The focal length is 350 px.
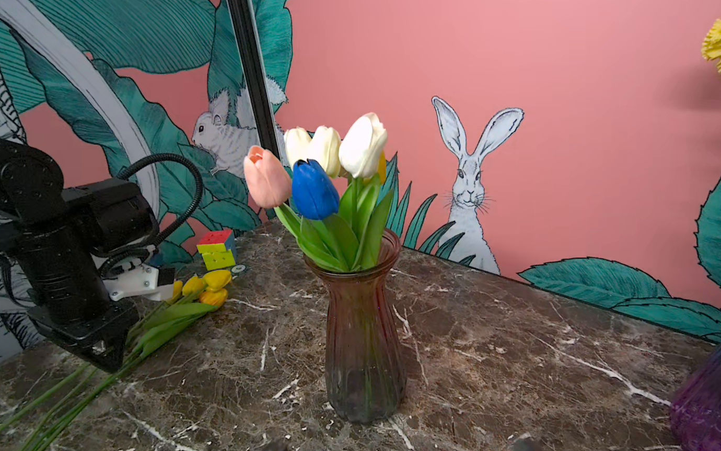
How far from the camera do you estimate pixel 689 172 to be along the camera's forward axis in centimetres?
44.9

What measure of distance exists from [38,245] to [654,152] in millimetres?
751

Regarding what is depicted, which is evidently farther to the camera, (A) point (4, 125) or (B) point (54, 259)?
(A) point (4, 125)

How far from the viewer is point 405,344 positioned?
0.527 metres

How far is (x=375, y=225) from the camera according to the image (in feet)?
1.084

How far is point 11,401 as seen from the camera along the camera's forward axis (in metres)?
0.521

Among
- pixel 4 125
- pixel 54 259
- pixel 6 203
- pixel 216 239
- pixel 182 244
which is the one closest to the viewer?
pixel 6 203

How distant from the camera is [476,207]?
2.203 feet

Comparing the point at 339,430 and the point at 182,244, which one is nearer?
the point at 339,430

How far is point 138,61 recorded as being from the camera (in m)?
0.714

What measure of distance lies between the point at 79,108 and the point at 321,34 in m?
0.439

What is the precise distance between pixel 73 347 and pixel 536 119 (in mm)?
686

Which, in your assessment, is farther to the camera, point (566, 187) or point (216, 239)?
point (216, 239)

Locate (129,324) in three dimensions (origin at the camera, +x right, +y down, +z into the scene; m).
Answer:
(-0.278, 0.115, 0.454)

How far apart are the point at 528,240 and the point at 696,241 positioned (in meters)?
0.242

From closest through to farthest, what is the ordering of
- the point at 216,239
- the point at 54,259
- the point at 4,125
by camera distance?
the point at 54,259 → the point at 4,125 → the point at 216,239

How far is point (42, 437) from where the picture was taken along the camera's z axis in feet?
1.515

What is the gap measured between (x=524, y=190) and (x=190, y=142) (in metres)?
0.692

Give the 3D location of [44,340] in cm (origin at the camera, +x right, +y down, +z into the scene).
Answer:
(-51.8, 18.1, 62.7)

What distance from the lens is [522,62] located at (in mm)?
539

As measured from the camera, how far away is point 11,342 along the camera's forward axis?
0.642m

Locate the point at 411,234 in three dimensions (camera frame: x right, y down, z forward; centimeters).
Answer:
(12.1, 2.3, 79.4)

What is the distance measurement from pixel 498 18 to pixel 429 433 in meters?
0.563
